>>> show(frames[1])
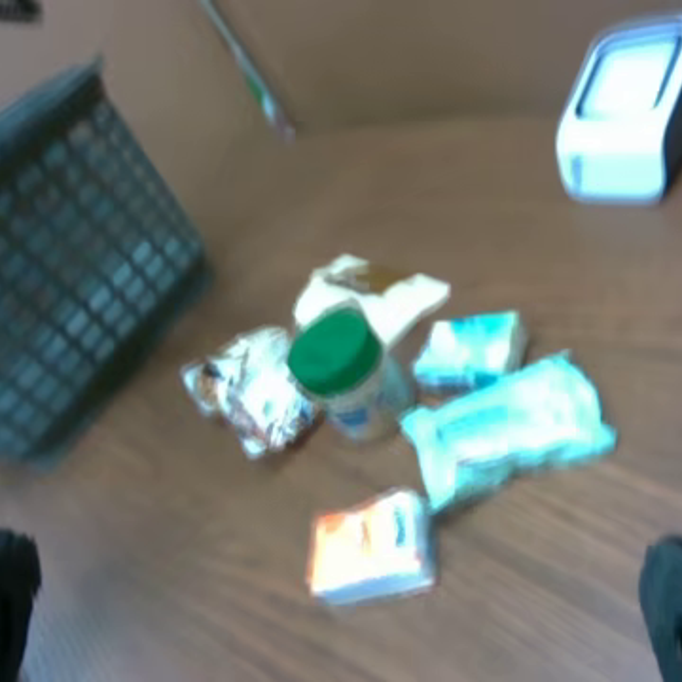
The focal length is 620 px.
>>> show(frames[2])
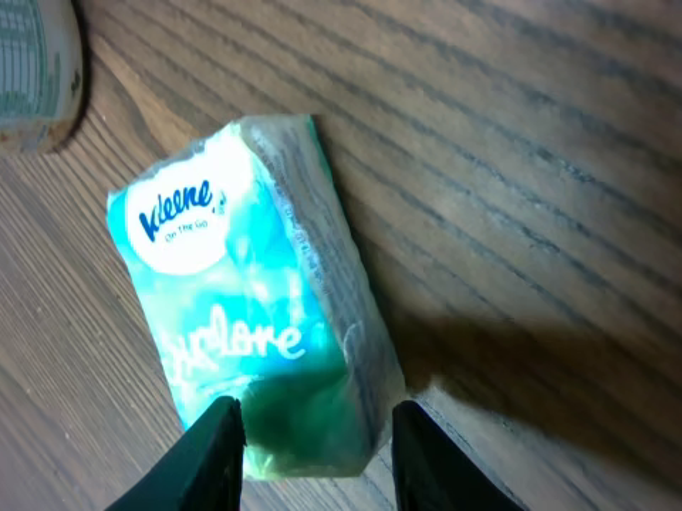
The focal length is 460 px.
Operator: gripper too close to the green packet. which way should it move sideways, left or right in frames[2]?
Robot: Right.
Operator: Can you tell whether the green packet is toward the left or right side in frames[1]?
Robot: Right.
